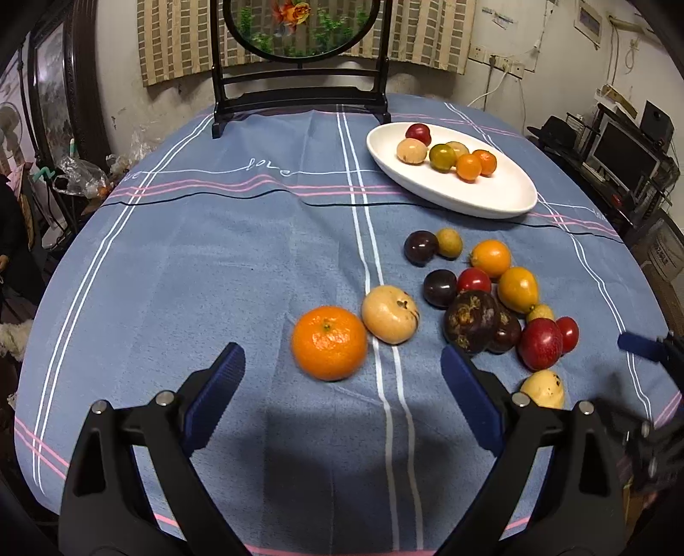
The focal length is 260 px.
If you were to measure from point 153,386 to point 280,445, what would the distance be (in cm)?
10.1

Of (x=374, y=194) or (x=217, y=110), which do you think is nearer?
(x=374, y=194)

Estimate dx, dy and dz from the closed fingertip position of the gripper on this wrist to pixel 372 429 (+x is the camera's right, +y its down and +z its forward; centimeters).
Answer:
(1.9, 5.9, 0.4)

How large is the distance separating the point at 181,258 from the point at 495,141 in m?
0.59

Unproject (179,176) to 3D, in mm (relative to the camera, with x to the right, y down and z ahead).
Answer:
(-227, -133, 300)

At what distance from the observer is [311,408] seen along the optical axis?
0.468ft

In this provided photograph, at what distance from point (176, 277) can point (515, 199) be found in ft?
1.36

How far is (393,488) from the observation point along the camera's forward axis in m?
0.11

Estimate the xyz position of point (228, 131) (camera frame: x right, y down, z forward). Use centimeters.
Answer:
(-21.5, -26.4, 41.4)

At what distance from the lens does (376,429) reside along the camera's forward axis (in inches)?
5.33

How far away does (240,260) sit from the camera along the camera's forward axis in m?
0.22

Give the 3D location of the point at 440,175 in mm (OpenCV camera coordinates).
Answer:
(135, -131, 326)

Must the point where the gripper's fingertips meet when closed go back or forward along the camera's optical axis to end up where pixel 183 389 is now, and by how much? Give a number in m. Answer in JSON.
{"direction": "back", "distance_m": 0.058}

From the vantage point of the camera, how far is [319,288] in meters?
0.20

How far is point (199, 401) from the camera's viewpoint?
0.225ft

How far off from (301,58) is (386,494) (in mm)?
625

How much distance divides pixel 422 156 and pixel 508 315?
0.807 feet

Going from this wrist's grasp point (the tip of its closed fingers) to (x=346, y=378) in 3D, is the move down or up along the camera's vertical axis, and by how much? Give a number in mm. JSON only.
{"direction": "down", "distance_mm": 33}

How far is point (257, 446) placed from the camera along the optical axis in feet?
0.41

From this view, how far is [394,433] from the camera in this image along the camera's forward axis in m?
0.13

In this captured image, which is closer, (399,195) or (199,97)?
(399,195)

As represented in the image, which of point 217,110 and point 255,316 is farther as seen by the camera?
point 217,110

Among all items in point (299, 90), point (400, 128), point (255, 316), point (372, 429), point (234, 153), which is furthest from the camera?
point (299, 90)

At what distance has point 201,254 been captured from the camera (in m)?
0.22

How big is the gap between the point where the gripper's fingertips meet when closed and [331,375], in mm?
30

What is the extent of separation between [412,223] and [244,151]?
10.79 inches

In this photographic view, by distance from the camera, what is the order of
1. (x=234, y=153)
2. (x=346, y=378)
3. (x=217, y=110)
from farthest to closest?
(x=217, y=110) > (x=234, y=153) > (x=346, y=378)
